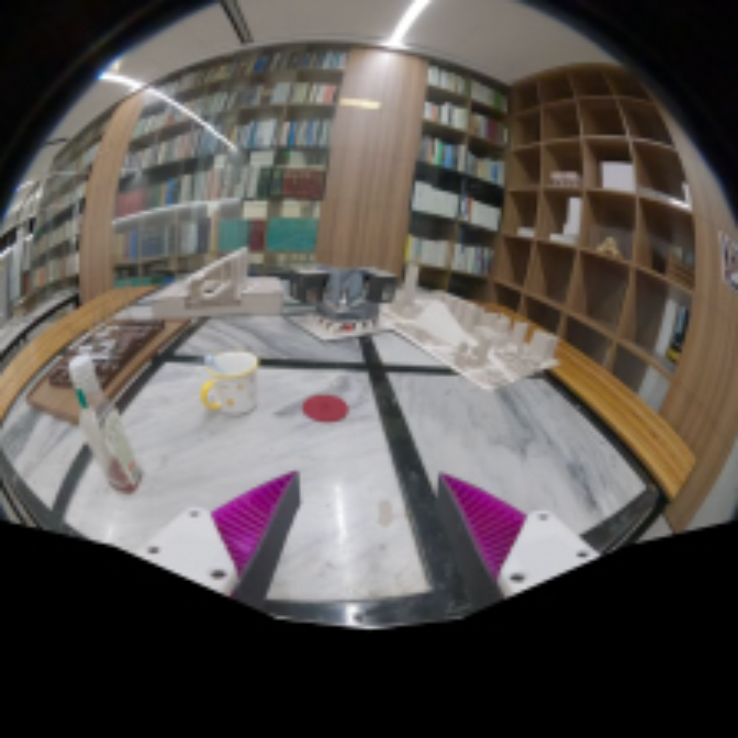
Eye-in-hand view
Q: what depth is the red disc at
Answer in a sentence.
A: I'd say 21.8 inches.
Q: Okay, point x=364, y=248 versus point x=558, y=436: which one's closer to the camera? Answer in a sentence.
A: The nearer one is point x=558, y=436.
Q: Let me know the depth of the table at x=397, y=495. Tell me briefly.
A: About 15.1 inches from the camera.
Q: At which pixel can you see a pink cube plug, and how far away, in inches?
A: I don't see any pink cube plug in this image.
